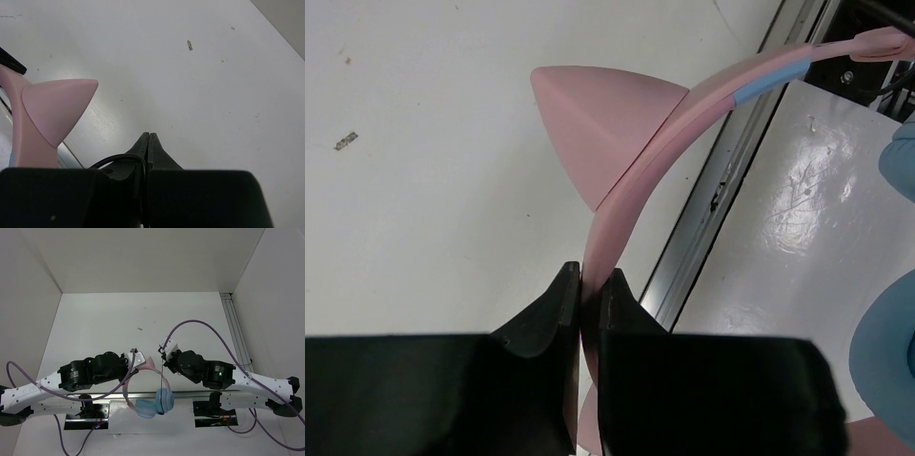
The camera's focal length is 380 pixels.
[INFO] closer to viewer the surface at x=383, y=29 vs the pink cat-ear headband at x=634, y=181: The pink cat-ear headband at x=634, y=181
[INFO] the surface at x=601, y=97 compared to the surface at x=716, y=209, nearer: The surface at x=601, y=97
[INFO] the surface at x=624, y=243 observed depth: 12.5 centimetres
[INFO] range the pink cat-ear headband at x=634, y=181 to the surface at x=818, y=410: 9.1 centimetres
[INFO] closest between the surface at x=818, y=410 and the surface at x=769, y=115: The surface at x=818, y=410
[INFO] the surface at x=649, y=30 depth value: 41.4 centimetres
